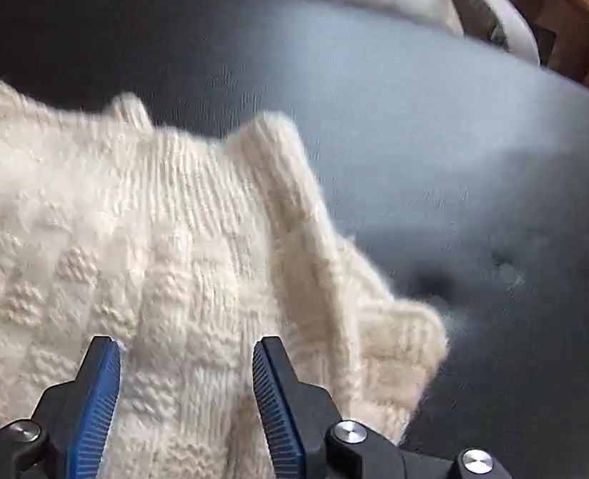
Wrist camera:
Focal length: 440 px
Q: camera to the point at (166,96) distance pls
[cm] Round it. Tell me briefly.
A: The point at (166,96) lies at roughly 27 centimetres from the camera.
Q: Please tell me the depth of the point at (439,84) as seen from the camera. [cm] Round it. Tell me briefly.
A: The z-distance from the camera to the point at (439,84) is 34 centimetres.
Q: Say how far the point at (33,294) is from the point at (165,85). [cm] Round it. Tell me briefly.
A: Measured point to point, the point at (33,294) and the point at (165,85) are 20 centimetres apart.
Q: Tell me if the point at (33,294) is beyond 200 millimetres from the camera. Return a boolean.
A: False
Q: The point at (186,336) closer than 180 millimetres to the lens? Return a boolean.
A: True
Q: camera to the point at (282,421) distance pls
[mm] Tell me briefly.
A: From where the picture was taken, the point at (282,421) is about 87 millimetres away.
